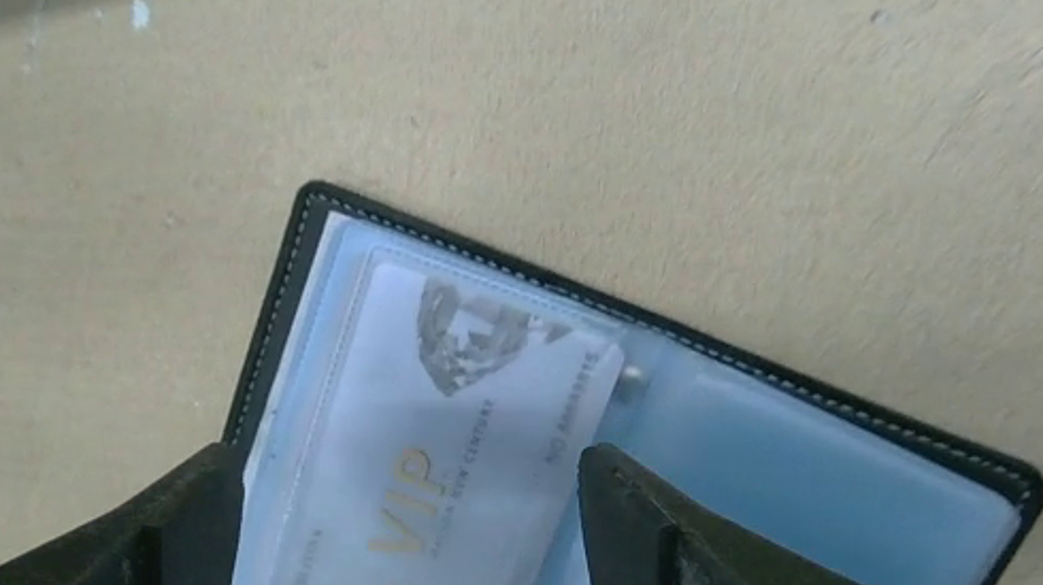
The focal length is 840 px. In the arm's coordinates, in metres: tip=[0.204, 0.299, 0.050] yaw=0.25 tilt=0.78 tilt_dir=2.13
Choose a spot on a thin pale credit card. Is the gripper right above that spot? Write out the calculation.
Thin pale credit card: at (435, 492)
Spot straight below the gripper: (457, 423)
Error right in the image ≈ -0.005 m
Error up in the image ≈ -0.016 m
Image right, in the arm's axes = (cos(yaw), sin(yaw)) = (cos(0.25), sin(0.25)) = (0.969, 0.247)
Image up, in the arm's axes = (-sin(yaw), cos(yaw)) = (-0.247, 0.969)
Move = error right × image right + error up × image up = -0.005 × (0.969, 0.247) + (-0.016) × (-0.247, 0.969) = (-0.001, -0.017) m
Goal = tip + move = (0.204, 0.299) + (-0.001, -0.017) = (0.203, 0.282) m
Length of the move = √((-0.001)² + (-0.017)²) = 0.017 m
Lined up (within 0.02 m)? 0.017 < 0.02, so yes
